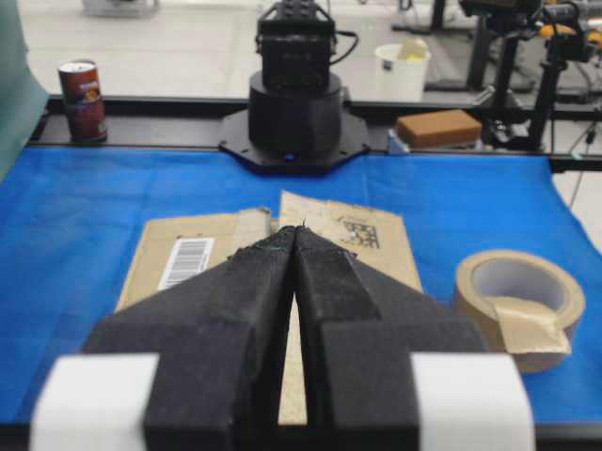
Locate the drink can with one point. Answer in JSON. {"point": [82, 100]}
What's the depth of pixel [208, 110] in this frame? Use mm. Answer in JSON. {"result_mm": 936}
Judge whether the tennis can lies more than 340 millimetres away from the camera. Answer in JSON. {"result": null}
How far does pixel [97, 120] lie from the point of view of this shot? Use mm. Answer in JSON. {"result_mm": 847}
